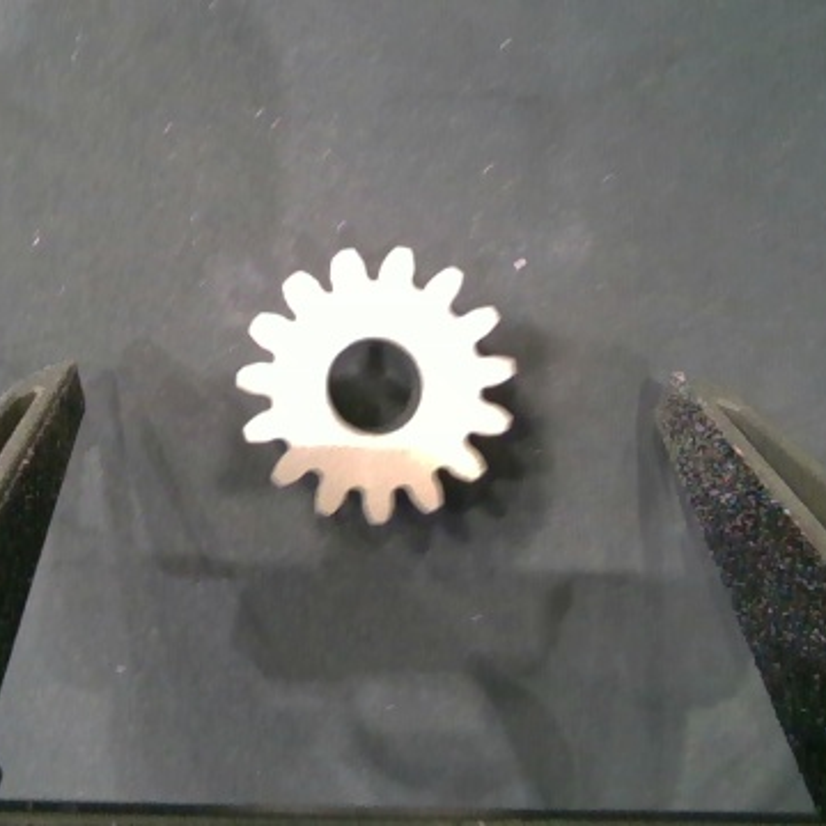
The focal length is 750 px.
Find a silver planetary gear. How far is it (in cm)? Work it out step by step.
Position in the image: (393, 310)
Opposite edges: (294, 277), (439, 469)
Size in pixels = sqrt((439 - 294)^2 + (469 - 277)^2) = 241 px
Real size: about 3.7 cm
Depth = focal length * real size / size in pixels = 750 * 3.7 / 241 = 11.5 cm
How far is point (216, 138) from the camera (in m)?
0.14
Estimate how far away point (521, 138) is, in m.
0.14
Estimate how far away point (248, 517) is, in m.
0.14
